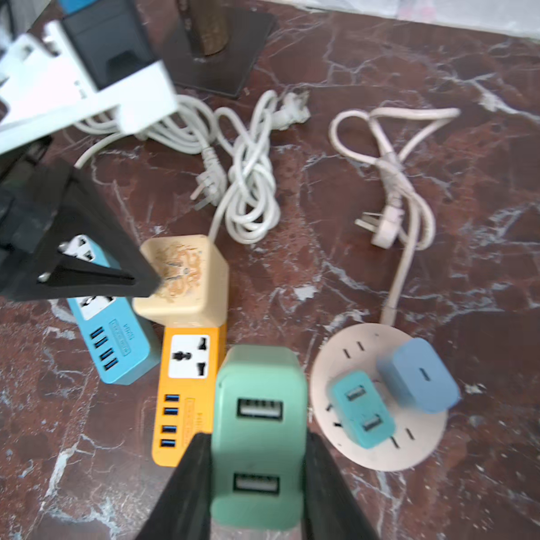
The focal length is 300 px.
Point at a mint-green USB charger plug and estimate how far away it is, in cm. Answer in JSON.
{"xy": [262, 389], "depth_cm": 8.1}
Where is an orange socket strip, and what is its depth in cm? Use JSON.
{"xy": [193, 347], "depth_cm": 26.3}
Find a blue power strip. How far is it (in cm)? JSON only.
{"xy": [121, 342], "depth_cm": 27.2}
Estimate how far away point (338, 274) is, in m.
0.299
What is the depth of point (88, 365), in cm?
30.0
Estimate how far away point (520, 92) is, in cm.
33.8
